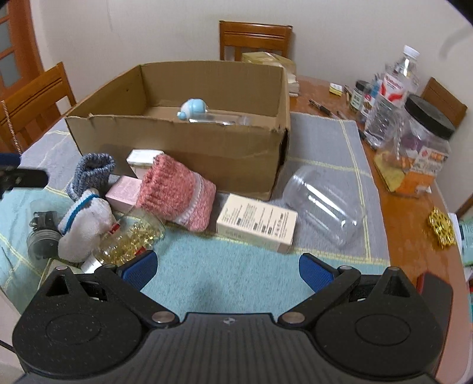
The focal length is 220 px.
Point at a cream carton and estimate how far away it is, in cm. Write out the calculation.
Location: (256, 221)
Endpoints: (219, 212), (293, 233)
Span in pixels = √((293 - 219)² + (233 - 212)²) = 77 px
Real span ≈ 7.9 cm
Depth = focal length · real span / span in pixels = 220 · 7.9 / 77 = 22.6 cm
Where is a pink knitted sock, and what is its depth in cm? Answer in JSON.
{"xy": [177, 192], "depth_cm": 20.4}
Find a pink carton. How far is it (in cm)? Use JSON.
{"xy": [124, 189], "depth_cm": 24.6}
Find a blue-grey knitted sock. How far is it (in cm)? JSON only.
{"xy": [93, 170], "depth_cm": 22.0}
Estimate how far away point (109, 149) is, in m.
0.251
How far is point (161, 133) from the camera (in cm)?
21.3
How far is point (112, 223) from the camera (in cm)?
22.4
